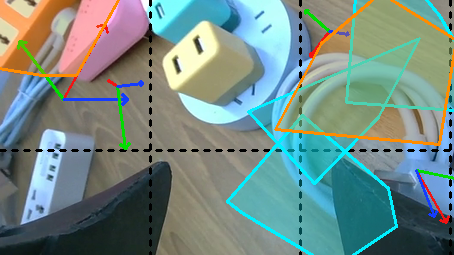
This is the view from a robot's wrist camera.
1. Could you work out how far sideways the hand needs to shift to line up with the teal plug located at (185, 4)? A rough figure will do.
left: 4 cm
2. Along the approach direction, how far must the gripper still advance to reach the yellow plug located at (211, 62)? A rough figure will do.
roughly 6 cm
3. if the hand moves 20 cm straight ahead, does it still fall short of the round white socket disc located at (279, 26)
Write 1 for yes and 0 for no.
0
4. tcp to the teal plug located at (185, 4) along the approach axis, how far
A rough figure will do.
roughly 10 cm
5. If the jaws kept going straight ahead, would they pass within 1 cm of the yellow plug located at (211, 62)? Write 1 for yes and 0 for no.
0
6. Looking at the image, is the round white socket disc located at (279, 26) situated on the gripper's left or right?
right
